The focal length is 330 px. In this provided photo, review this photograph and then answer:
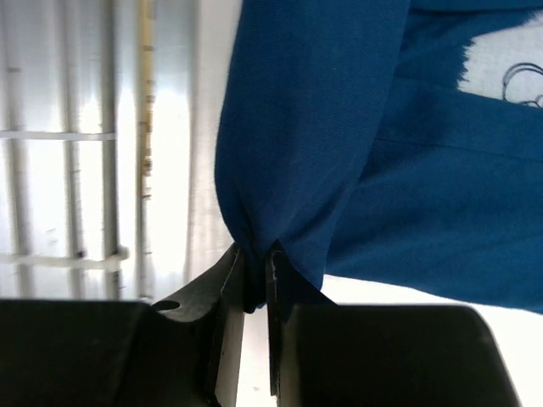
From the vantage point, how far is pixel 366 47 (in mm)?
142

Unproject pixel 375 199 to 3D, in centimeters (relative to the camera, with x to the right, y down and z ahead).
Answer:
(5.1, -0.4, 16.4)

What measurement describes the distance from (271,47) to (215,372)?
122 millimetres

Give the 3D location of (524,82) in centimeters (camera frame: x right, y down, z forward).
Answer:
(11.8, -5.9, 15.3)

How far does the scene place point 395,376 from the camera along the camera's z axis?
0.100 ft

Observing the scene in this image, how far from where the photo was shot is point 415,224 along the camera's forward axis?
16.3cm

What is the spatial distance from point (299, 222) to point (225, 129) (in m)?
0.05

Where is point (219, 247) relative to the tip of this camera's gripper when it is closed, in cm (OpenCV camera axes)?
(-2.1, 0.4, 2.6)

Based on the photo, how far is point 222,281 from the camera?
9.5 cm

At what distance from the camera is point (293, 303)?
0.08m

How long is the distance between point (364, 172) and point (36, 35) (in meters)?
0.17

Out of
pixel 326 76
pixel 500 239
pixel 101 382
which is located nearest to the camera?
pixel 101 382

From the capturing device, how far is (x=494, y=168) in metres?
0.16

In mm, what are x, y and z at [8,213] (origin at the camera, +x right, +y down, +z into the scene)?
(-140, 2, 175)

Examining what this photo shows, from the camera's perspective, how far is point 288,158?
145mm

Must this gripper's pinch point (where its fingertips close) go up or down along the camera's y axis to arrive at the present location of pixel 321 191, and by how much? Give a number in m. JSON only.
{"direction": "up", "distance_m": 0.025}

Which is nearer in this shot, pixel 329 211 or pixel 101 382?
pixel 101 382

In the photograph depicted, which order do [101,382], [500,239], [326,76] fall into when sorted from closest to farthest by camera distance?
[101,382]
[326,76]
[500,239]

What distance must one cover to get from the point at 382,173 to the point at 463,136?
1.62 inches

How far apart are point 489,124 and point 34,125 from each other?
22.3cm

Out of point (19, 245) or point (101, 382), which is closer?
point (101, 382)

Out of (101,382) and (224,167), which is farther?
(224,167)

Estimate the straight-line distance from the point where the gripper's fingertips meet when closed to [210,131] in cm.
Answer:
6.1

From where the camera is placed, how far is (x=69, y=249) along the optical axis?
0.18 metres

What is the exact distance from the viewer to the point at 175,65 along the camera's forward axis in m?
0.17

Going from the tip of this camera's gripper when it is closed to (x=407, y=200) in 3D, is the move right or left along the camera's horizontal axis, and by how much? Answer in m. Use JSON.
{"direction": "right", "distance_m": 0.073}

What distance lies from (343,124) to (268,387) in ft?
0.50
